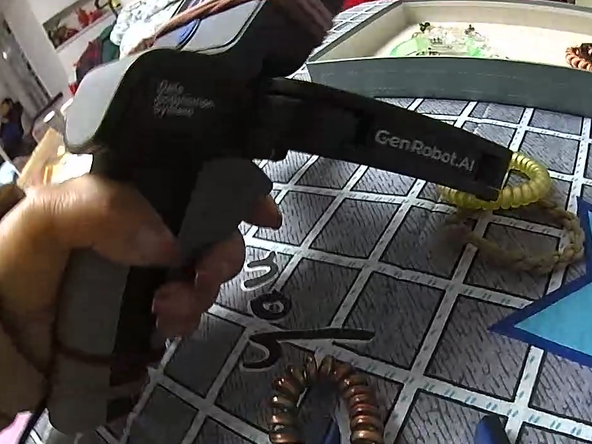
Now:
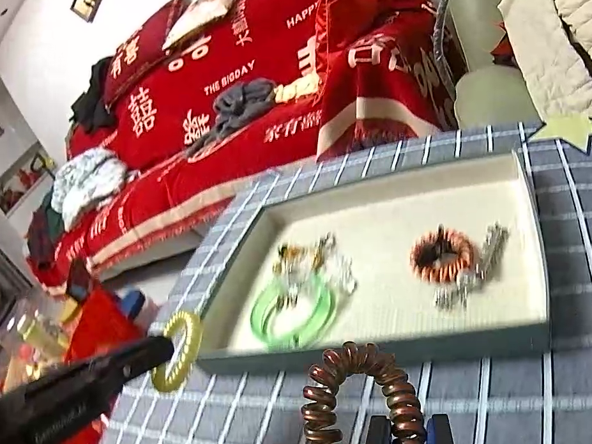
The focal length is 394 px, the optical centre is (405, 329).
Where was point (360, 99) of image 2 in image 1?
out of view
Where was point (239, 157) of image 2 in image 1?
hidden
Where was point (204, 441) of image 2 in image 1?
hidden
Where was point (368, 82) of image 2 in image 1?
out of view
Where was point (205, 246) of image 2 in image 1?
hidden
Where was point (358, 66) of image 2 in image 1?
out of view
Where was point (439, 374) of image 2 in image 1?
out of view
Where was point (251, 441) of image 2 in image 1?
hidden
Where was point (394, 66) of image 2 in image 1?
out of view
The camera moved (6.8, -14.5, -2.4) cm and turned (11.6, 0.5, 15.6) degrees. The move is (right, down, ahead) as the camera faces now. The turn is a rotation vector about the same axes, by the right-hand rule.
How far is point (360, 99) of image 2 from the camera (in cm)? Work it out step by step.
In image 1: out of view, so can't triangulate
Depth by eye ≈ 84.6 cm
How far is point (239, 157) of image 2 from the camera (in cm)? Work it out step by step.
In image 1: hidden, so can't triangulate
Depth by eye ≈ 110.5 cm
